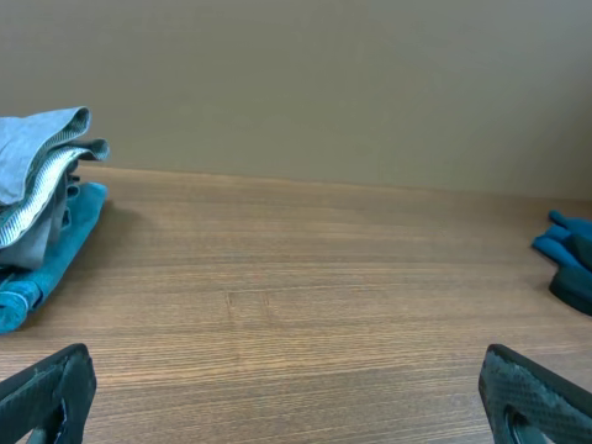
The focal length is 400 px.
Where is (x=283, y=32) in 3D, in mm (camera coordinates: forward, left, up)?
(528, 17, 250)

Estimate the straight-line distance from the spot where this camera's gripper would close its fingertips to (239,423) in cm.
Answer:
20.5

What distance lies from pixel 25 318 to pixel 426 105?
595 millimetres

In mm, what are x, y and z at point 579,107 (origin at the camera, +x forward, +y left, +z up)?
(716, -506, 204)

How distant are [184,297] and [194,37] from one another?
335mm

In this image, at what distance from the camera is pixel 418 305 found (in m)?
0.42

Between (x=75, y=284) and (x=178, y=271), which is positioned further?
(x=178, y=271)

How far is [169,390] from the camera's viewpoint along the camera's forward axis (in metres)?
0.28

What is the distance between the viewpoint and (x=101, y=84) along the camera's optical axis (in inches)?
19.98

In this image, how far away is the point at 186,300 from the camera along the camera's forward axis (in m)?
0.36

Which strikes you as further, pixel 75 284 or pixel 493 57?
pixel 493 57

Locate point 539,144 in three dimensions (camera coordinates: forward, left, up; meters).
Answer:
(0.742, -0.451, 0.143)

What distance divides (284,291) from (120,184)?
280 millimetres

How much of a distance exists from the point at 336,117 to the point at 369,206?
0.476 feet

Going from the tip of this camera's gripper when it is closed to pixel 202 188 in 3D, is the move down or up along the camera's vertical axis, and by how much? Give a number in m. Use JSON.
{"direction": "up", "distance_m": 0.082}

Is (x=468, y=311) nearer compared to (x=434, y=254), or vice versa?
(x=468, y=311)

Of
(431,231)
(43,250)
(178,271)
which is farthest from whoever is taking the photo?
(431,231)

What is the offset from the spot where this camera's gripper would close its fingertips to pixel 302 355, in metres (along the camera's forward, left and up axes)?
(0.238, -0.008, -0.077)

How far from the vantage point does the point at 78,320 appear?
0.32 meters

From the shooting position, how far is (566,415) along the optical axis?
0.221ft

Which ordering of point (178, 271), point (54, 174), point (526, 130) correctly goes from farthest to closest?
1. point (526, 130)
2. point (178, 271)
3. point (54, 174)

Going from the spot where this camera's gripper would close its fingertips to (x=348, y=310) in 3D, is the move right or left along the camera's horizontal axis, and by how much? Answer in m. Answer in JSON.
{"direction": "right", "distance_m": 0.054}

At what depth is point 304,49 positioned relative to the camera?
54.6 centimetres

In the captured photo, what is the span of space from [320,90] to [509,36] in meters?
0.30

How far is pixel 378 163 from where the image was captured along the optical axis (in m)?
0.68

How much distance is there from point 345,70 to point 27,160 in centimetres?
42.1

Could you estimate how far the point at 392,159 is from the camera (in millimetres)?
680
